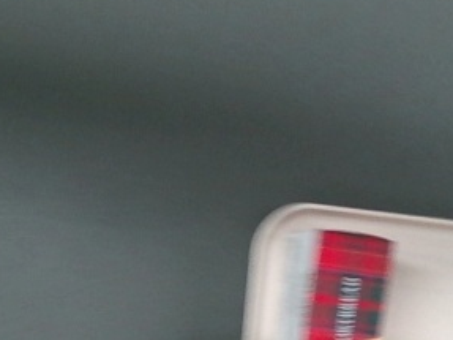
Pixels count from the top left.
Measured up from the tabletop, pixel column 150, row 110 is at 0 millimetres.
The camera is 403 millimetres above the tabletop.
